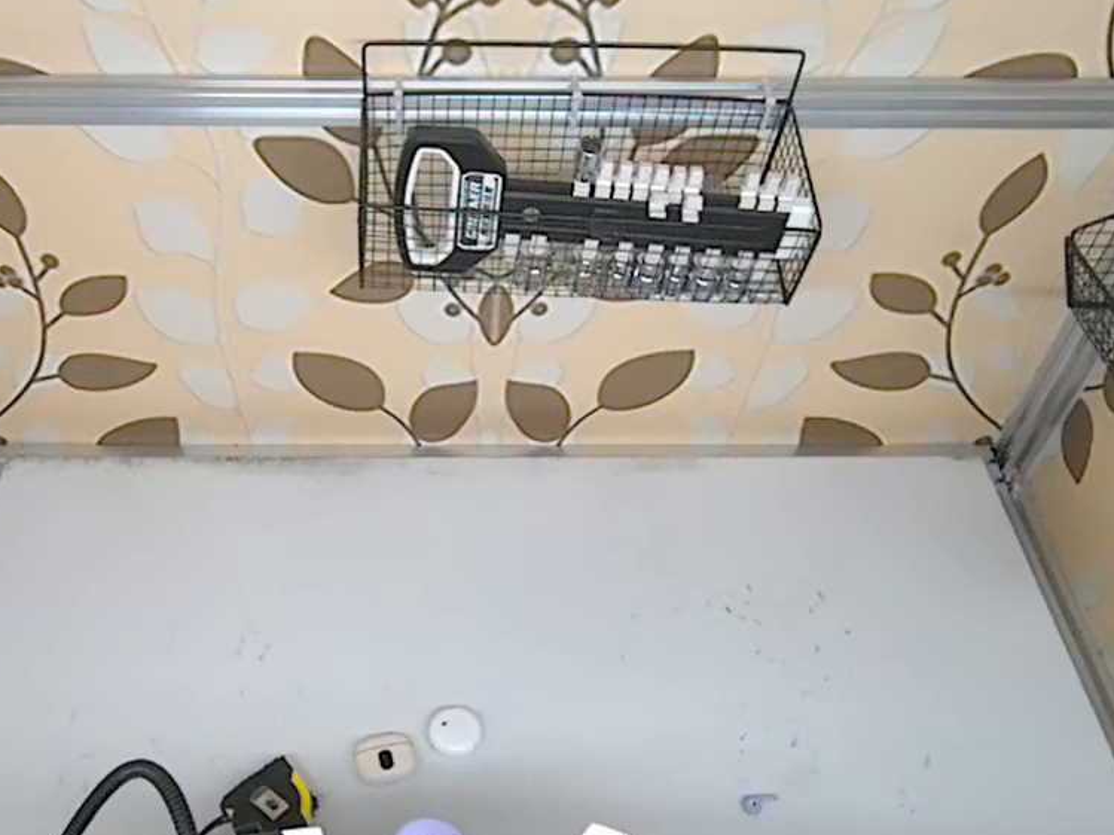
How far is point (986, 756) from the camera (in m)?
0.98
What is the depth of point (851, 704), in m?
1.04
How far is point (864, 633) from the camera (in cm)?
106.8
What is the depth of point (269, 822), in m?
0.91
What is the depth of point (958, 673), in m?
1.04
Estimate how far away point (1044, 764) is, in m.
0.98
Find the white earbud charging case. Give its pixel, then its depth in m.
(455, 730), 0.984 m
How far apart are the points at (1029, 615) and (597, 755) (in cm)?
47.6
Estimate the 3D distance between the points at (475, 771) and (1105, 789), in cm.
55.9
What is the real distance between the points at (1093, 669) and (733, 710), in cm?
39.3
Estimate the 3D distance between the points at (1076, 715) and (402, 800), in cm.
63.9
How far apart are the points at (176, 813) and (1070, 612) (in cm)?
100.1
